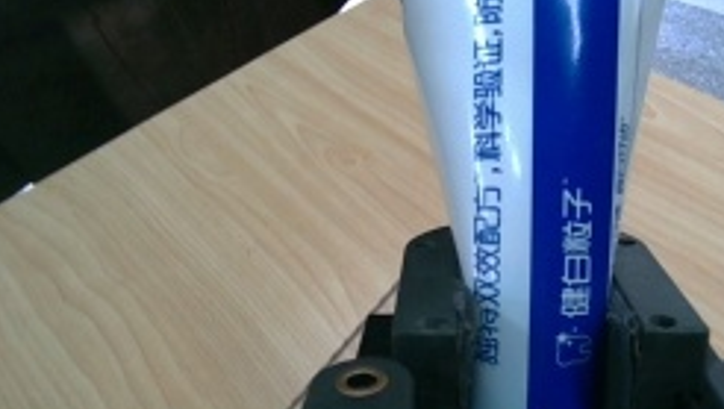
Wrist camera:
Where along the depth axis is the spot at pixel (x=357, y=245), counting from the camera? It's about 38.8 cm away.
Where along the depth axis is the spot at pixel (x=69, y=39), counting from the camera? It's about 129.1 cm away.
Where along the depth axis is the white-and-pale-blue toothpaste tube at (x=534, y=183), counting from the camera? It's about 7.8 cm away.
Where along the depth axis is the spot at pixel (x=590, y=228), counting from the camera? It's about 7.7 cm away.
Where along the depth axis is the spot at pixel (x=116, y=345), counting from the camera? It's about 38.0 cm away.
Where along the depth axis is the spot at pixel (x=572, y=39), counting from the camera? It's about 7.3 cm away.
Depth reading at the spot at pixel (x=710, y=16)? The camera is 144.4 cm from the spot at pixel (x=710, y=16).
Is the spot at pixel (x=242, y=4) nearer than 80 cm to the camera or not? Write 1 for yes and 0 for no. 0
